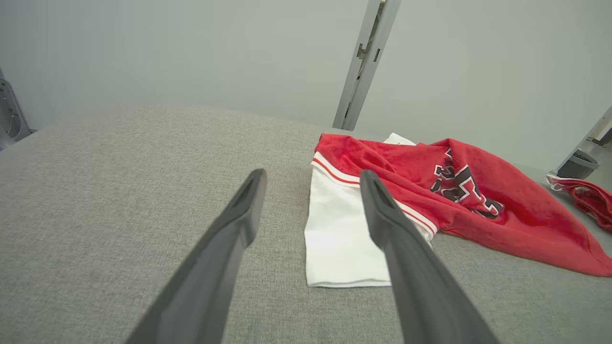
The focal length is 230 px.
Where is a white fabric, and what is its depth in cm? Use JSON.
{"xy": [345, 258], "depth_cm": 20.6}
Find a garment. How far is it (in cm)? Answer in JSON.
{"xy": [470, 197], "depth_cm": 27.5}
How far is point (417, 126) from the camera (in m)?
0.792
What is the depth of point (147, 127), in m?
0.322
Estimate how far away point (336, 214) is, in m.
0.235
